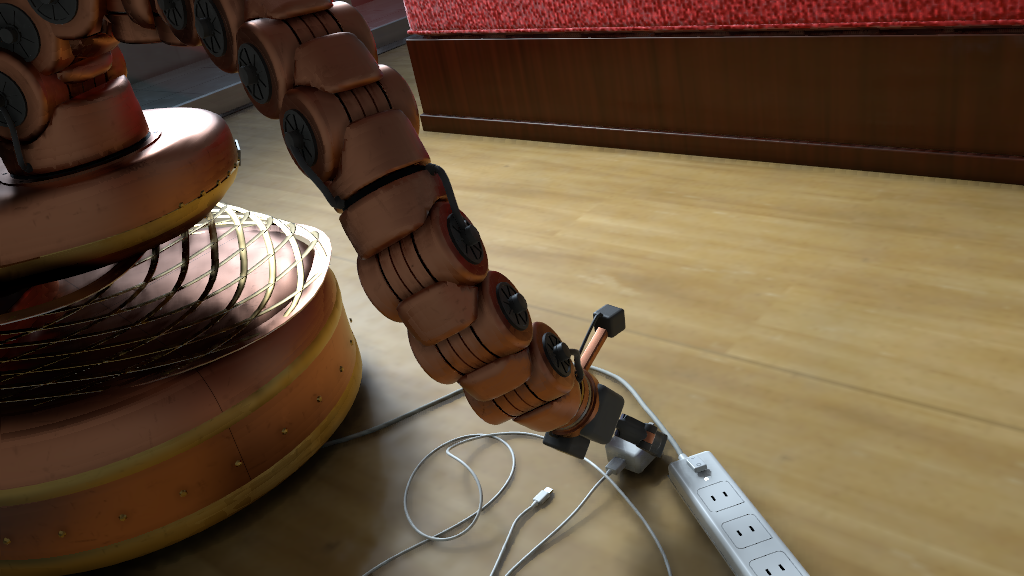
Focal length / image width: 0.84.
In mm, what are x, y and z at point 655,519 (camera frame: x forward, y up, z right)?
(874, -233, 145)

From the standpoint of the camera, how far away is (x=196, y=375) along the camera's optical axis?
3.032 ft

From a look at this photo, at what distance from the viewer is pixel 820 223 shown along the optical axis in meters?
1.371

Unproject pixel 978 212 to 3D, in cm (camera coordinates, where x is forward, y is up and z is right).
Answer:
(130.6, 11.4, 70.3)

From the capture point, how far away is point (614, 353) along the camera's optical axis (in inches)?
45.46

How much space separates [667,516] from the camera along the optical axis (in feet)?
2.868

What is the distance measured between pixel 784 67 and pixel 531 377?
1.027 meters

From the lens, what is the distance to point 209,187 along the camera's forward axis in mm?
1021

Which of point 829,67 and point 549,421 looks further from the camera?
point 829,67

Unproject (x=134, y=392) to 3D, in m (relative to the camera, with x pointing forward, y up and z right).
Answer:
(0.904, -0.109, -0.394)

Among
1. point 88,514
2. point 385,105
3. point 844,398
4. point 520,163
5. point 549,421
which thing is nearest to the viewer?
point 385,105

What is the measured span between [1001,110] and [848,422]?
684 millimetres

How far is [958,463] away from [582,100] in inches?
46.65

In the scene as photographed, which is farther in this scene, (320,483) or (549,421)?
(320,483)

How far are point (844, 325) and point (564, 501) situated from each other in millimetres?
453

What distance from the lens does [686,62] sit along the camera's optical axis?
164.8 centimetres

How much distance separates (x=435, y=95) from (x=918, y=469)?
1.564 m

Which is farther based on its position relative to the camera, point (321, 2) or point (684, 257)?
point (684, 257)

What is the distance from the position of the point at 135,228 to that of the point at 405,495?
419 millimetres

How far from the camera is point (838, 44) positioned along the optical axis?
4.738ft

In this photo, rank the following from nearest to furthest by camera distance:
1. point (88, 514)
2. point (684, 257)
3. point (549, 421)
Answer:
point (549, 421)
point (88, 514)
point (684, 257)

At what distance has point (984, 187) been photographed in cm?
137.4

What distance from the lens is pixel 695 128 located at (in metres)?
1.704
